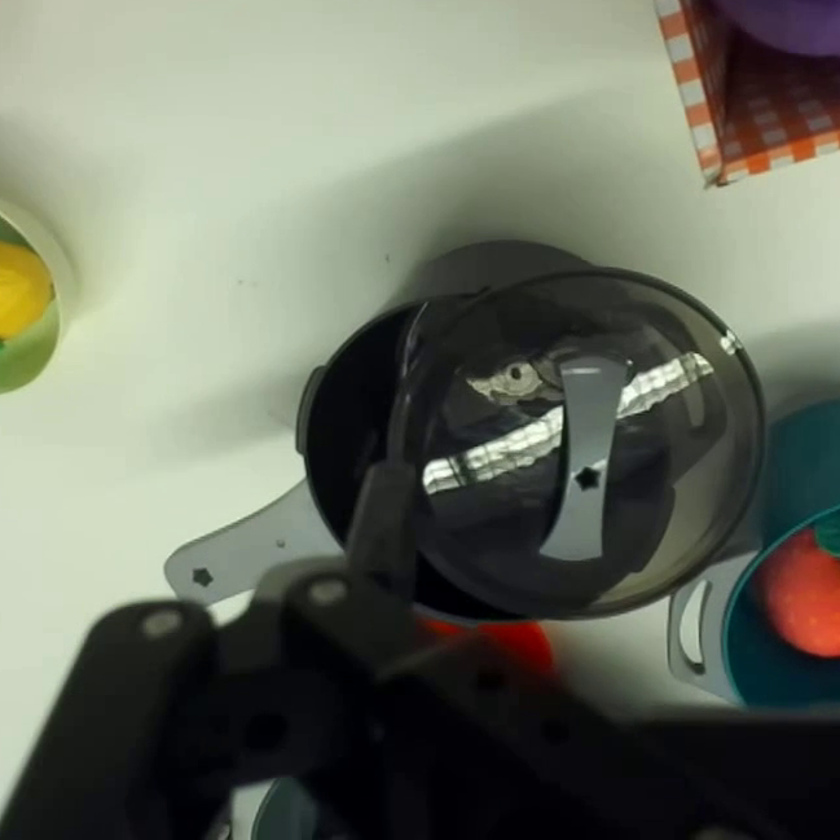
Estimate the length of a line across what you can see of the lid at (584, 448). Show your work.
Actual span ≈ 10.4 cm
Edges: (538, 278), (627, 608)
Span in the image = √((627 − 538)² + (608 − 278)²) = 342 px
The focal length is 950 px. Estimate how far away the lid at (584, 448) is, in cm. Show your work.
Distance = focal length × actual span / span in the image = 950 × 10.4 / 342 = 28.9 cm
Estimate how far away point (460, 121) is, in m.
0.332
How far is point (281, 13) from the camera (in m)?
0.326
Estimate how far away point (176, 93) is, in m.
0.343
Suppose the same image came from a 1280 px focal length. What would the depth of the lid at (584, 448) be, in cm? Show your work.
Distance = focal length × actual span / span in the image = 1280 × 10.4 / 342 = 38.9 cm
